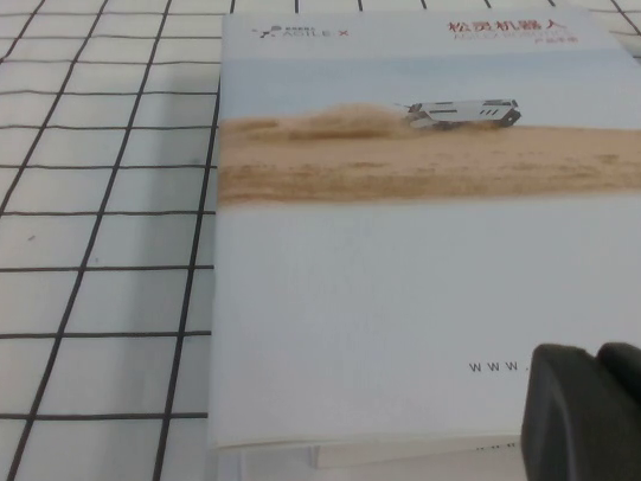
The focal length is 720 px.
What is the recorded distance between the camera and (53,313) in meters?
0.304

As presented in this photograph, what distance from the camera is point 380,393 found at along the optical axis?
21.2cm

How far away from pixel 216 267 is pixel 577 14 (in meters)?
0.284

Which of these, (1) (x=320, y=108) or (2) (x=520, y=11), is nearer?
(1) (x=320, y=108)

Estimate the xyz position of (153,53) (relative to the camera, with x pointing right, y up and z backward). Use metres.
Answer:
(-0.113, 0.127, -0.488)

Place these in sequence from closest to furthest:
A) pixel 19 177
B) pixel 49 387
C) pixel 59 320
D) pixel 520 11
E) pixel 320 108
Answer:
pixel 49 387, pixel 59 320, pixel 320 108, pixel 19 177, pixel 520 11

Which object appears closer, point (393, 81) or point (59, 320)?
point (59, 320)

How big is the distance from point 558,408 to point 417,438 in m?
0.114

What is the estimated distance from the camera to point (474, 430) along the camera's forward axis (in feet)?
0.664

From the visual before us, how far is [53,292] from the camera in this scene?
0.313 meters

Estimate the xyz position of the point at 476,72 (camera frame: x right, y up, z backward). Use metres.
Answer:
(0.078, 0.084, -0.363)

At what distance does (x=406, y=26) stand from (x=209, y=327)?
0.696 feet

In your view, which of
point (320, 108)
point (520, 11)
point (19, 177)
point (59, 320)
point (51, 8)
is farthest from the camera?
point (51, 8)

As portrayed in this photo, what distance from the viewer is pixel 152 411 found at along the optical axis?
265 mm

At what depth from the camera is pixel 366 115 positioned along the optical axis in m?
0.331

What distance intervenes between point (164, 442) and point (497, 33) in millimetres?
279

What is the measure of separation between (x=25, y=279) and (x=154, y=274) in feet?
0.187

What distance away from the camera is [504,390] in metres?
0.213

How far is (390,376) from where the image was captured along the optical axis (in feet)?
0.710

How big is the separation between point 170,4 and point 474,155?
1.107ft

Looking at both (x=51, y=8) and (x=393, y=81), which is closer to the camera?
(x=393, y=81)

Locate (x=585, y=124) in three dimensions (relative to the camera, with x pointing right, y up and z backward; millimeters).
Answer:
(118, 51, -324)

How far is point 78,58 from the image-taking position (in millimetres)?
482
